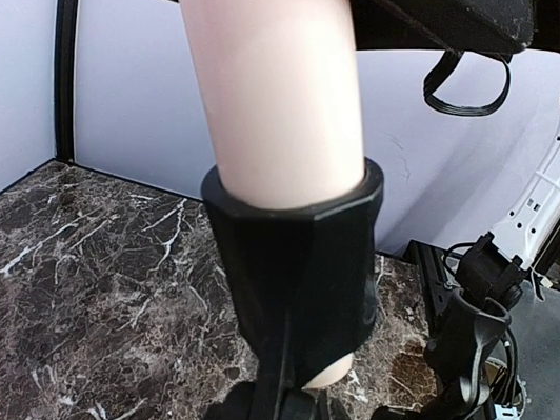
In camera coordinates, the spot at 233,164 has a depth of 7 cm.
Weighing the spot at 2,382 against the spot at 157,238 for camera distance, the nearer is the spot at 2,382.
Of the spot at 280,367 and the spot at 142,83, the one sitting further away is the spot at 142,83.
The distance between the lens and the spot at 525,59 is 45 cm.
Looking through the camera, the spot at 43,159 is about 62 cm away.
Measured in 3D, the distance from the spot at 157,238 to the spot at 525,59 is 64 cm.
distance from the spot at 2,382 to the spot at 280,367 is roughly 35 cm
